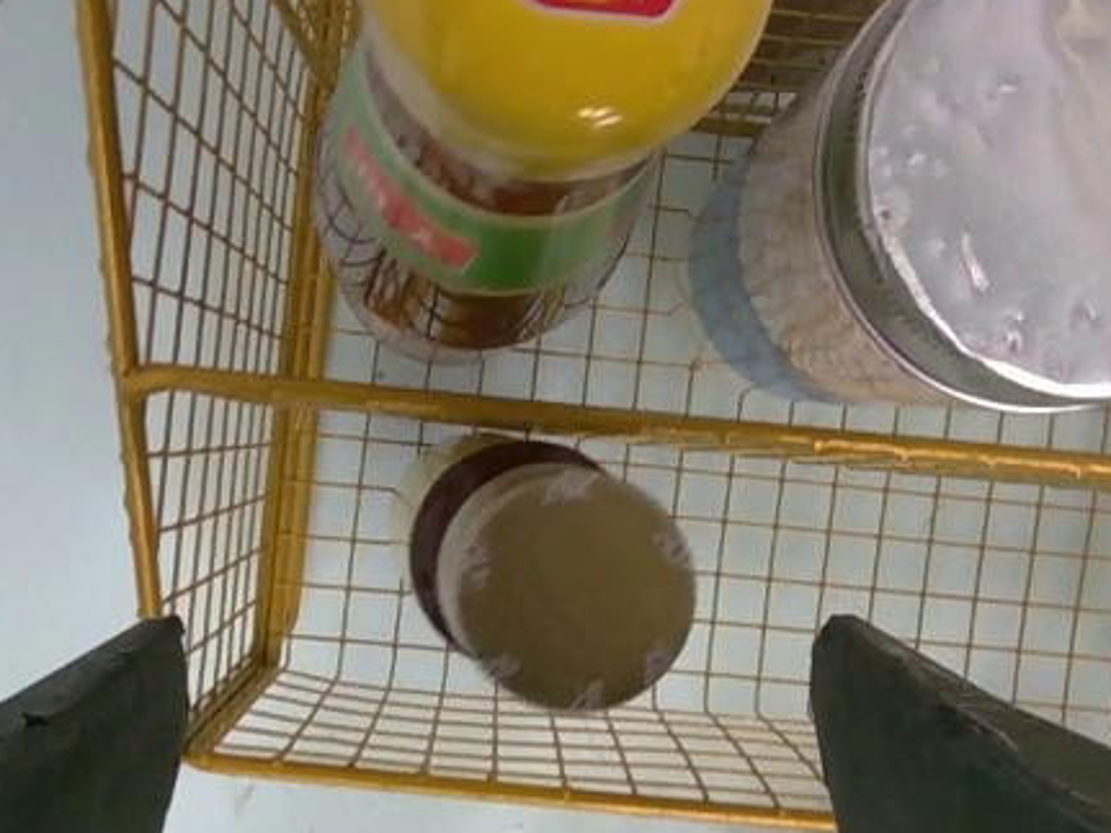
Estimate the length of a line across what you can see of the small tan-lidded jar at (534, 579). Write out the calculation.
Physical size ≈ 2.6 cm
Edge pixels: (480, 666), (603, 469)
Size in the image = √((603 - 480)² + (666 - 469)²) = 232 px
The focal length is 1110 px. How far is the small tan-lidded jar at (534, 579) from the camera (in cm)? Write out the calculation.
Distance from the camera = focal length · physical size / size in the image = 1110 · 2.6 / 232 = 12.4 cm
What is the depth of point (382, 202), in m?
0.133
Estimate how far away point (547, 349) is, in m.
0.305
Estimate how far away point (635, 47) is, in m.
0.085
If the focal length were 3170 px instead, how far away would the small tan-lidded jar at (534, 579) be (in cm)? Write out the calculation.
Distance from the camera = focal length · physical size / size in the image = 3170 · 2.6 / 232 = 35.5 cm
